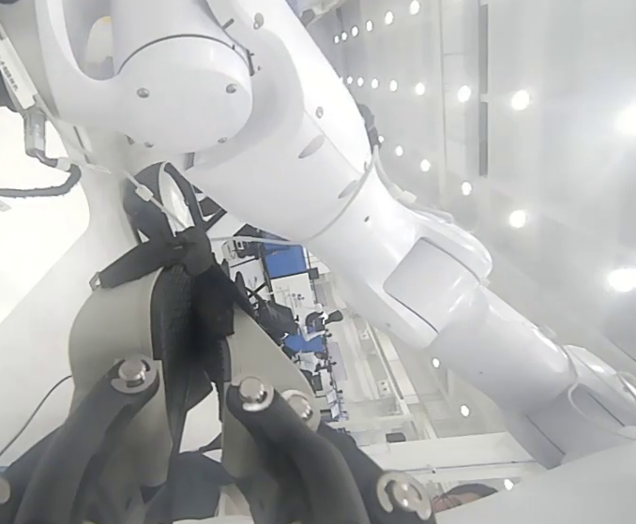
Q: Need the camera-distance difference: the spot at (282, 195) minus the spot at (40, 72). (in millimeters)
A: Approximately 98 mm.
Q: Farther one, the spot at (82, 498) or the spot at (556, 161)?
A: The spot at (556, 161).
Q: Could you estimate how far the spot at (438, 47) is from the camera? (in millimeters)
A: Approximately 6456 mm.
